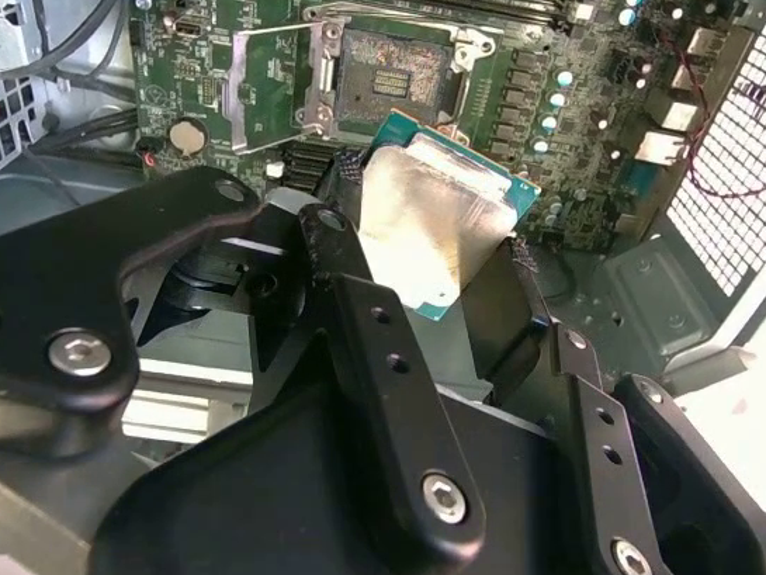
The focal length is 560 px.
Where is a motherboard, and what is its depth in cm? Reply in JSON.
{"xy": [281, 35], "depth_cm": 29.6}
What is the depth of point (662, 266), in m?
0.292
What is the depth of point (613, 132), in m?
0.322
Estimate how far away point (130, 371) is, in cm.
6.4
